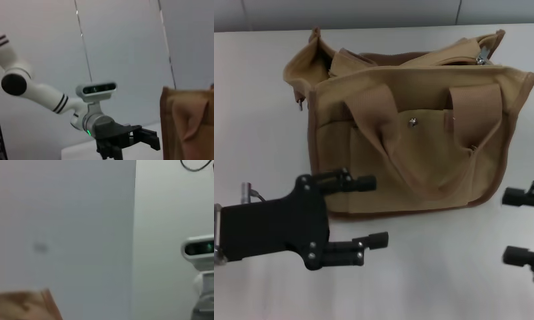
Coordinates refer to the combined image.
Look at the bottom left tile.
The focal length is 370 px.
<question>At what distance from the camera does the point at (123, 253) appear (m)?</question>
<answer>around 0.821 m</answer>
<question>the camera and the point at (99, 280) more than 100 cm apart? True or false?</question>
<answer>false</answer>
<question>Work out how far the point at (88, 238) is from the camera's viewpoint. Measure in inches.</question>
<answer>around 32.5 in</answer>
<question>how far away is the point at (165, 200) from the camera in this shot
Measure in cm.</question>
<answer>around 195.7 cm</answer>
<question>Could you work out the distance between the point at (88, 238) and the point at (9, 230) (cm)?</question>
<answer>around 17.8 cm</answer>
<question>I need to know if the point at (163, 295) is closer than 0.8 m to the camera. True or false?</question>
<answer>false</answer>
